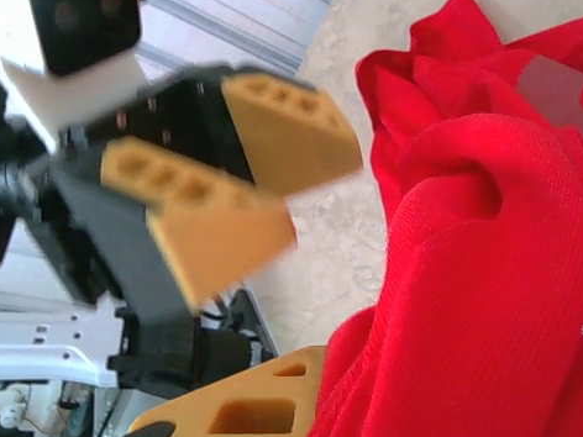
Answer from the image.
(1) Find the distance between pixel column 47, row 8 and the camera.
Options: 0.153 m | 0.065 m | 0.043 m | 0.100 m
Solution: 0.153 m
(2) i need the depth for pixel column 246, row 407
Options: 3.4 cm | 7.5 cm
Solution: 7.5 cm
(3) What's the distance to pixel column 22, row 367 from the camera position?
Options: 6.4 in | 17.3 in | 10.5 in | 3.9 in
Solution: 17.3 in
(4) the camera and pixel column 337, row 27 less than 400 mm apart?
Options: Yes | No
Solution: No
